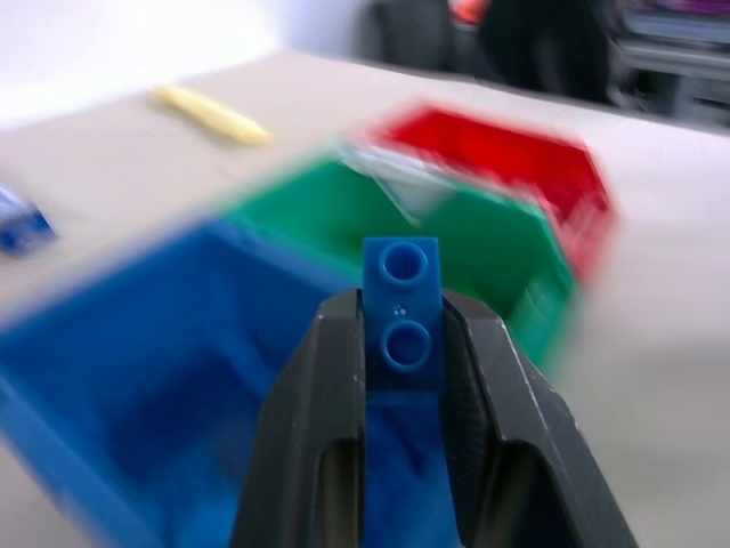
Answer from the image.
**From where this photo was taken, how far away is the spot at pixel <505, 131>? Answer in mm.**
366mm.

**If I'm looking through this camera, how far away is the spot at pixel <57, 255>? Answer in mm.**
332mm.

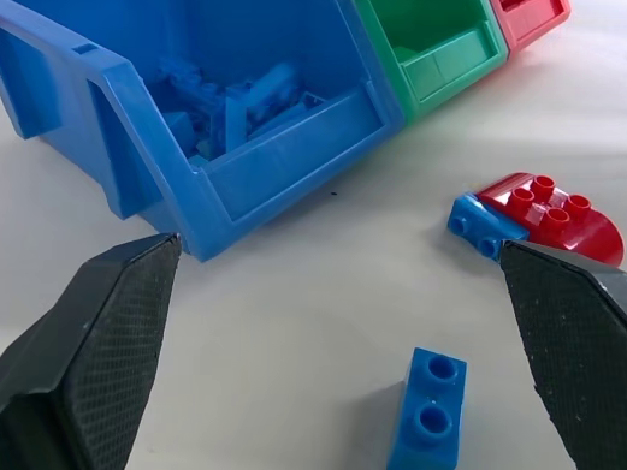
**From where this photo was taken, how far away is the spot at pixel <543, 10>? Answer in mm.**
345mm.

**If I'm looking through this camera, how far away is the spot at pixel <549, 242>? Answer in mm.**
191mm.

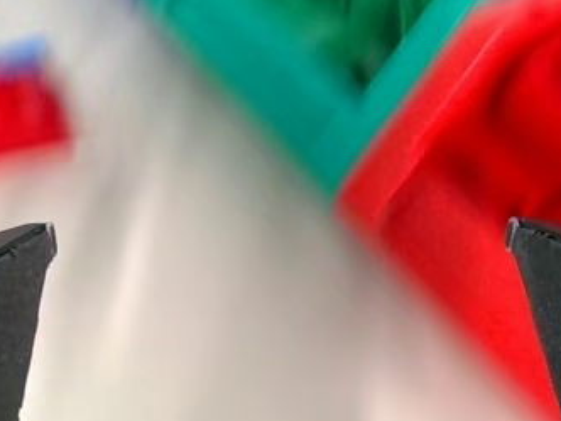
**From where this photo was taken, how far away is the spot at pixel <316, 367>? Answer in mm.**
191mm.

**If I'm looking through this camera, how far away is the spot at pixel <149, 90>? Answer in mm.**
263mm.

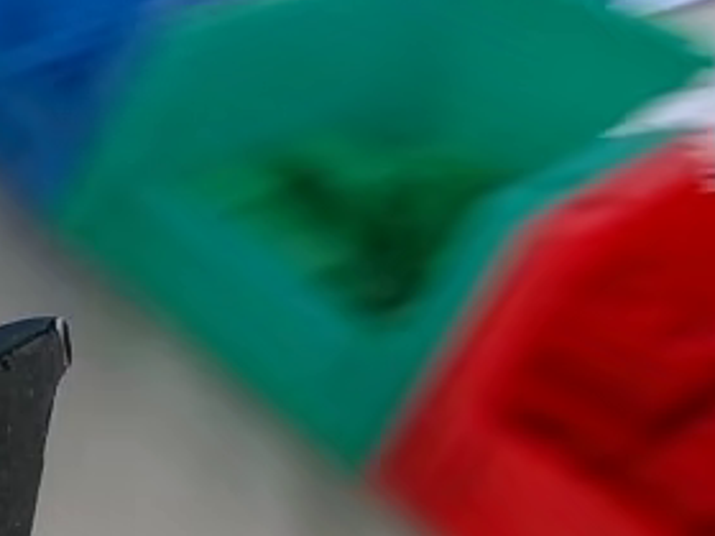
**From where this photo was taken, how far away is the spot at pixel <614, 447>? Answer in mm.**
210mm.

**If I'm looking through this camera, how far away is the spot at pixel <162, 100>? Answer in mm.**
272mm.

